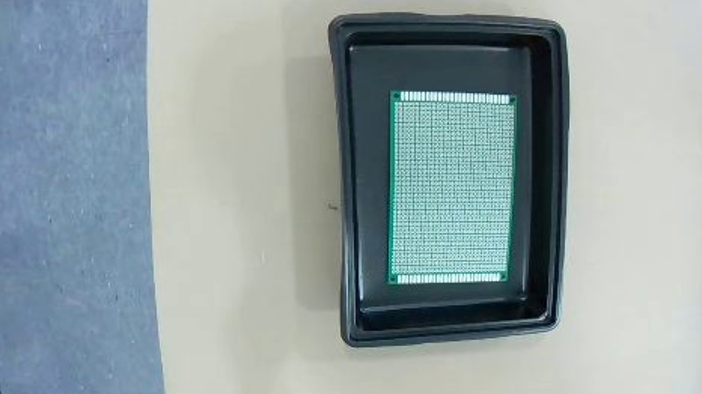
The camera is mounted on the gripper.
What's the camera's distance to the green BCB?
Somewhere near 324 mm.
Can you estimate how long the green BCB is?
Looks like 119 mm.
What's the camera depth reading for the black ESD tray?
291 mm.
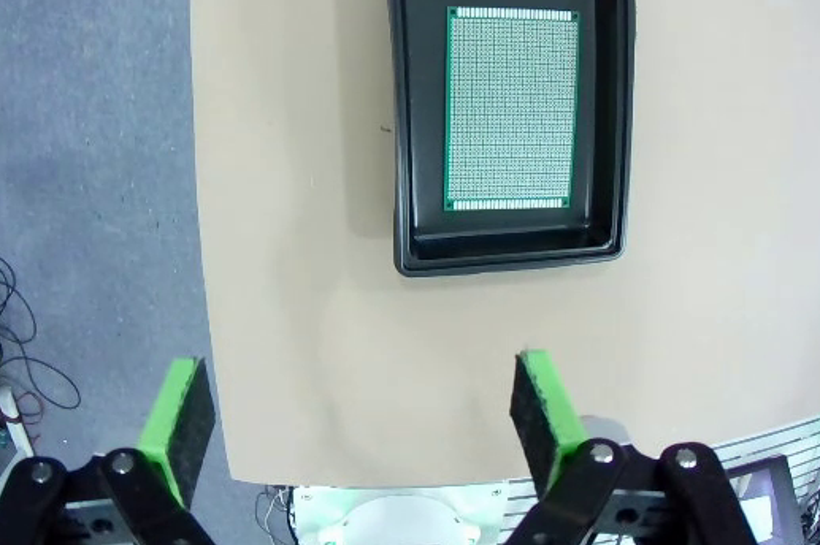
What's the camera's distance to the green speckled board?
Somewhere near 324 mm.
Can you estimate how long the green speckled board is?
Looks like 119 mm.
What's the camera depth reading for the shallow black rectangular plastic tray?
292 mm.
